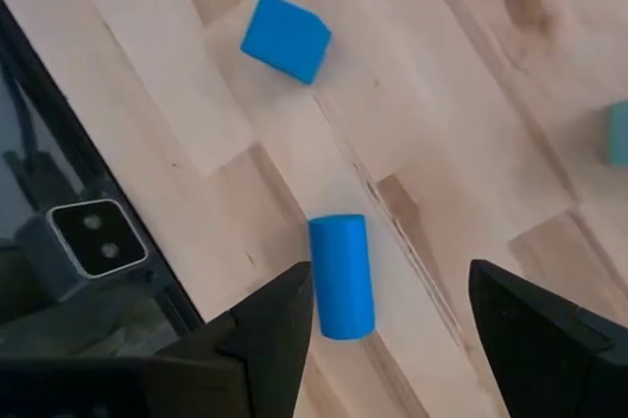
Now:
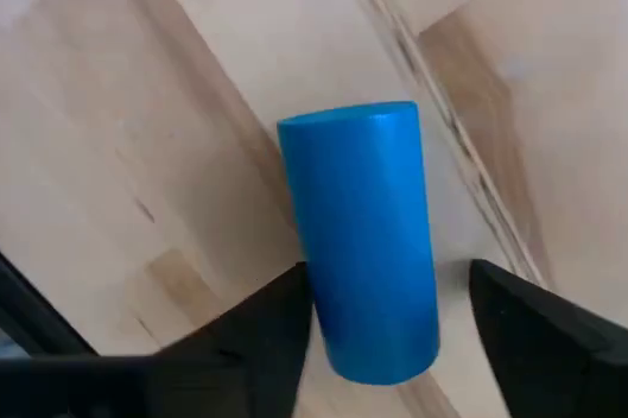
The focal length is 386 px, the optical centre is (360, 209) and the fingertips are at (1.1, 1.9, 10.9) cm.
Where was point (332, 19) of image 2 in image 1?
[339, 175]
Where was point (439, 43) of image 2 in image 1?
[386, 187]
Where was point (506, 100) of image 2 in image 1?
[416, 211]
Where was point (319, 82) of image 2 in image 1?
[333, 200]
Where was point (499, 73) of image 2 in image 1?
[413, 199]
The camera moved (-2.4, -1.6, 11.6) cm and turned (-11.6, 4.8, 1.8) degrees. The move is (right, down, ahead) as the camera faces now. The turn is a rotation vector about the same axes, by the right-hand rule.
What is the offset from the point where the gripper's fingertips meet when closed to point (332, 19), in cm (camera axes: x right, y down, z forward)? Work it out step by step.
Match in image 1: (339, 175)
Lens distortion: small
Corrected for the turn = (339, 175) rotated by (11.6, -4.8, -1.8) degrees = (302, 94)
Parallax in y = 94 − 19 = 75 px
Pixels from centre = 94 − 209 = -115 px
Depth = (focal length × move down − pixels from centre × move ahead) / parallax = (386 × (-1.6) − (-115) × 11.6) / 75 = (-617.6 − (-1334)) / 75 = 716.4 / 75 = 9.6 cm
Right of the camera = (x − centre x) × depth / focal length = (332 − 360) × 9.6 / 386 = -0.7 cm
Down from the camera = (y − centre y) × depth / focal length = (19 − 209) × 9.6 / 386 = -4.7 cm
From the fingertips = (right, down, depth) − fingertips = (-0.7, -4.7, 9.6) − (1.1, 1.9, 10.9) = (-1.8, -6.6, -1.3) cm
Between the fingers? no
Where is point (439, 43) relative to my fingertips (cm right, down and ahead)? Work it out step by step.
Match in image 1: (386, 187)
Lens distortion: small
Corrected for the turn = (386, 187) rotated by (11.6, -4.8, -1.8) degrees = (352, 106)
Parallax in x = 352 − 439 = -87 px
Pixels from centre = 352 − 360 = -8 px
Depth = (focal length × move right − pixels from centre × move ahead) / parallax = (386 × (-2.4) − (-8) × 11.6) / (-87) = (-926.4 − (-92.8)) / (-87) = -833.6 / (-87) = 9.6 cm
Right of the camera = (x − centre x) × depth / focal length = (439 − 360) × 9.6 / 386 = 2.0 cm
Down from the camera = (y − centre y) × depth / focal length = (43 − 209) × 9.6 / 386 = -4.1 cm
From the fingertips = (right, down, depth) − fingertips = (2.0, -4.1, 9.6) − (1.1, 1.9, 10.9) = (0.9, -6.0, -1.3) cm
Between the fingers? no
